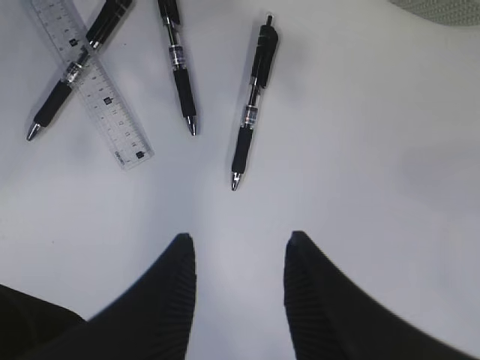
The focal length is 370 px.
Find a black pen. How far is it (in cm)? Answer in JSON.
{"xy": [267, 44], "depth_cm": 30.1}
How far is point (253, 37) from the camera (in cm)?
30.8
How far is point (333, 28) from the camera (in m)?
0.311
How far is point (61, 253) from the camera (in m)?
0.313
